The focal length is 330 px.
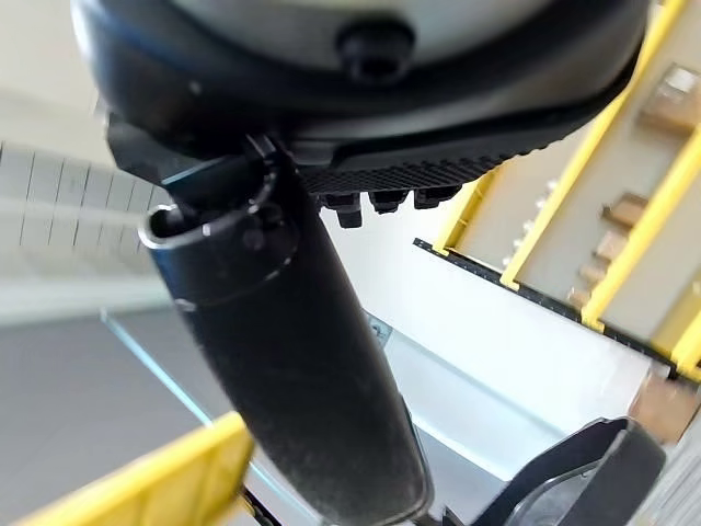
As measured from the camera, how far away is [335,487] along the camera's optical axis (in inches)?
3.08

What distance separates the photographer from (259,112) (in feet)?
0.169

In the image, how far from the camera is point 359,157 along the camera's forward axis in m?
0.064

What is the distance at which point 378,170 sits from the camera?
0.247 feet

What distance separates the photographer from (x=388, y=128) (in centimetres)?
5.8

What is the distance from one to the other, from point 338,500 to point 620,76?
0.345 ft

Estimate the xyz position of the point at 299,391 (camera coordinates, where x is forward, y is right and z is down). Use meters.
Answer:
(0.067, -0.011, 0.024)

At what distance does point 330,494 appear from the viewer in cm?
7.9

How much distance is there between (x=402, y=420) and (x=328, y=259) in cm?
4.8

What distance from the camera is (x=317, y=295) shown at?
63 mm

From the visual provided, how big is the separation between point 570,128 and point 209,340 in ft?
0.261

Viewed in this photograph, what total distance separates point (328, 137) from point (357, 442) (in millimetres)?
65

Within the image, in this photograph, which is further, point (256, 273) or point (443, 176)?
point (443, 176)

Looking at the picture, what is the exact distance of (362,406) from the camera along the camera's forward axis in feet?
0.239

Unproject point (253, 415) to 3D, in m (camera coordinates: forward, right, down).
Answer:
(0.069, -0.021, 0.030)

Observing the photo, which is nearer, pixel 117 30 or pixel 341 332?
pixel 117 30

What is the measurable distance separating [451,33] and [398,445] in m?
0.083

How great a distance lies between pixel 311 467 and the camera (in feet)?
0.247

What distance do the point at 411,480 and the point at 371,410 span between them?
28 millimetres

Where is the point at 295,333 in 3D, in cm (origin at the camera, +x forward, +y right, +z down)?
(6.3, -1.1, 1.2)

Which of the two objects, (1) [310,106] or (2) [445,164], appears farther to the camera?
(2) [445,164]
